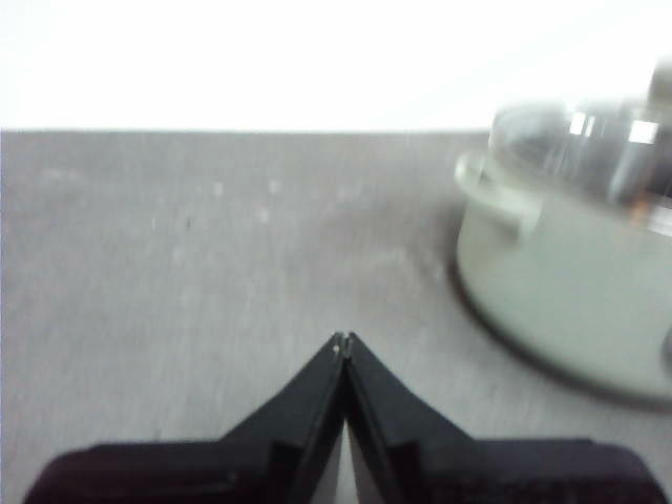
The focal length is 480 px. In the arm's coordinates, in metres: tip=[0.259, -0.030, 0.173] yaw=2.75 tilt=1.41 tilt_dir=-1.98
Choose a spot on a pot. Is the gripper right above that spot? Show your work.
Pot: pixel (567, 284)
Going straight down, the gripper lands: below the picture
Gap right in the picture ≈ 0.148 m
Gap up in the picture ≈ 0.149 m
Picture right, in the arm's axes = (cos(yaw), sin(yaw)) = (cos(2.75), sin(2.75)) = (-0.924, 0.382)
Picture up, in the arm's axes = (-sin(yaw), cos(yaw)) = (-0.382, -0.924)
Move = gap right * picture right + gap up * picture up = 0.148 * (-0.924, 0.382) + 0.149 * (-0.382, -0.924) = (-0.194, -0.081) m
Target = tip + move = (0.259, -0.030) + (-0.194, -0.081) = (0.065, -0.111) m
Distance to move = sqrt((-0.194)^2 + (-0.081)^2) = 0.210 m
Lined up (within 0.02 m)? 0.210 >= 0.02, so no
